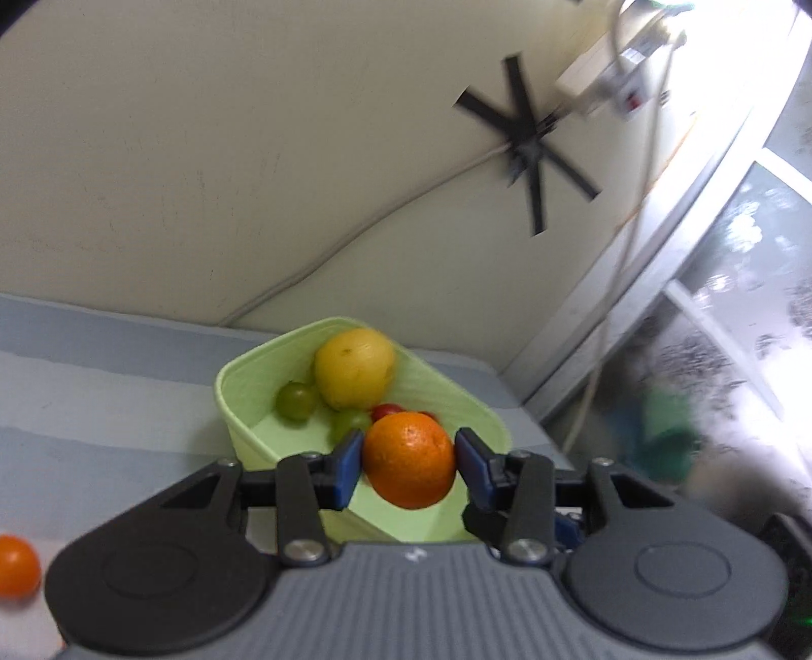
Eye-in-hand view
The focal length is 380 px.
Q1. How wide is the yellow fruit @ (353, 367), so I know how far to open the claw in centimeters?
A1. about 5.7 centimeters

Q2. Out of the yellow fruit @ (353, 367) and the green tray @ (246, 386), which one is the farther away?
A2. the yellow fruit

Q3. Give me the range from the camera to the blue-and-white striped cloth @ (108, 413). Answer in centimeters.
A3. about 16.6 centimeters

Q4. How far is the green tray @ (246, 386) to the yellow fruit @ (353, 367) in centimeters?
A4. about 7.3 centimeters

